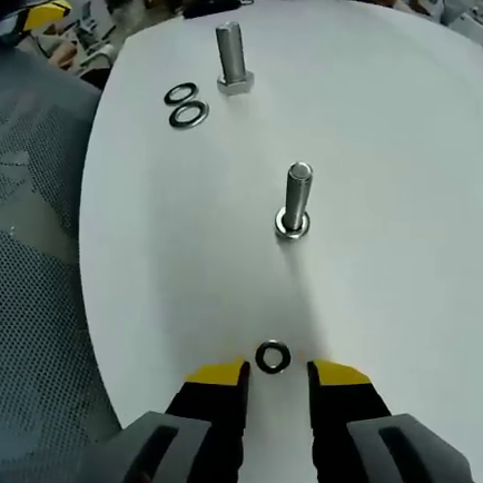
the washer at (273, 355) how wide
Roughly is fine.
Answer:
I'd put it at 2 cm.
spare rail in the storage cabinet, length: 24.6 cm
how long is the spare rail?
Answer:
The spare rail is 24.6 cm long.
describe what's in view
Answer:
A black and grey gripper with coloured tips is over a white tabletop holding two upright metal bolts and some loose rings, with a grey mesh surface on the left and clutter in the background.
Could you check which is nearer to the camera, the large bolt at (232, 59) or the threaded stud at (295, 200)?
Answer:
Pretty sure it's the threaded stud.
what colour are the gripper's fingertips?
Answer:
The tips are yellow.
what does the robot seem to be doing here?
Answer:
It looks like it's about to pick up a small ring, probably to fit it over an upright bolt.
